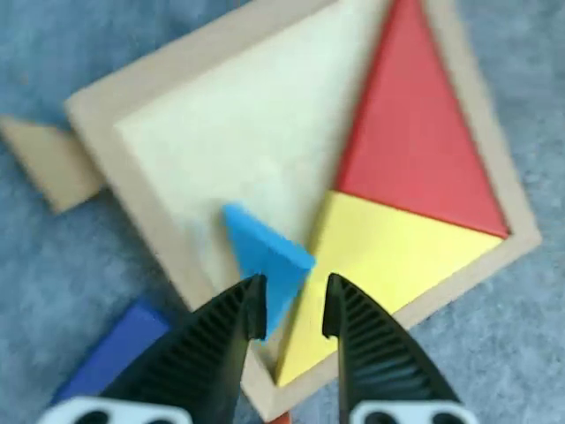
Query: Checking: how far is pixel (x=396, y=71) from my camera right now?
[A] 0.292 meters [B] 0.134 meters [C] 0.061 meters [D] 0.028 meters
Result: B
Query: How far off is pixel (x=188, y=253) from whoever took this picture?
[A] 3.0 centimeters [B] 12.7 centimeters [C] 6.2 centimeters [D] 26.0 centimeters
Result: B
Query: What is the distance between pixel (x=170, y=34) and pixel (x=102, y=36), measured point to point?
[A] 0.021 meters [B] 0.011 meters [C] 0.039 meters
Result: A
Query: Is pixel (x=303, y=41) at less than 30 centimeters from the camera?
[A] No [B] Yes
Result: B
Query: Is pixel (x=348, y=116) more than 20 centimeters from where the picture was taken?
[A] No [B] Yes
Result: A
